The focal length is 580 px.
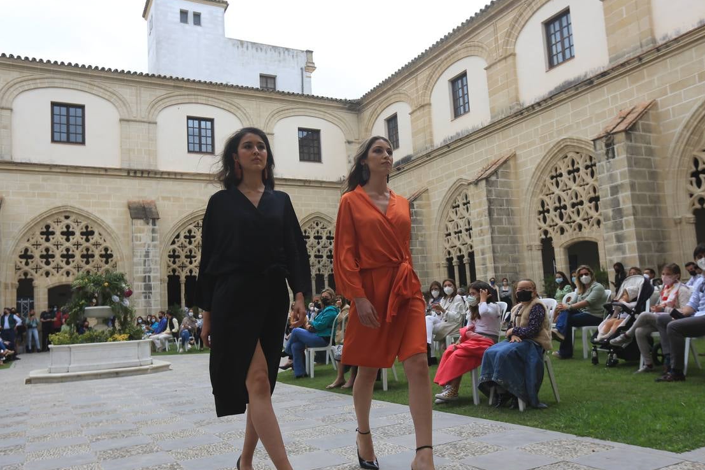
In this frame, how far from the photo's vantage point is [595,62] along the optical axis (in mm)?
14583

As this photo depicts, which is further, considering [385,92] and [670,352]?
[385,92]

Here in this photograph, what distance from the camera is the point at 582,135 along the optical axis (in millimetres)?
14674

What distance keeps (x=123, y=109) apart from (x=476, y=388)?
19.3m

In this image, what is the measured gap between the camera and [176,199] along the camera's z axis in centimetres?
2141

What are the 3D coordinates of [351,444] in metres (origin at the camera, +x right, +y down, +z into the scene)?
(0.00, 1.41, 3.84)

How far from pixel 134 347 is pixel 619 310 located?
8.67 metres

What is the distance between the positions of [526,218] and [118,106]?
14.7m

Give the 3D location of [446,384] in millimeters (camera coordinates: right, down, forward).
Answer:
(911, 1457, 5533)

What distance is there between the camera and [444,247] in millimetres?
19810

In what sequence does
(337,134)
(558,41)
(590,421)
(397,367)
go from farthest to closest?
(337,134)
(558,41)
(397,367)
(590,421)

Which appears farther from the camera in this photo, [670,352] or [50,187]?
[50,187]

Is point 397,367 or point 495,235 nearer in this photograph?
point 397,367

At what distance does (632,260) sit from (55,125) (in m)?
18.6

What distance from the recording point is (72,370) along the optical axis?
10.6 meters

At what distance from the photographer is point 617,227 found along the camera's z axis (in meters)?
12.4

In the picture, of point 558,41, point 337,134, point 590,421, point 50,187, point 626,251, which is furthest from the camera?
point 337,134

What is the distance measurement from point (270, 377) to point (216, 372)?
0.93ft

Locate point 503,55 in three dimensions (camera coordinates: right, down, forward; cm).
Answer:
(452, -536, 1725)

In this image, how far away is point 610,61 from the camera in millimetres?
14095

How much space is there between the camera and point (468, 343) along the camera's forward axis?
17.7 ft

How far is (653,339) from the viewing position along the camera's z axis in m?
6.59

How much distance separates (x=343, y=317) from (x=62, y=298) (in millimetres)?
21386
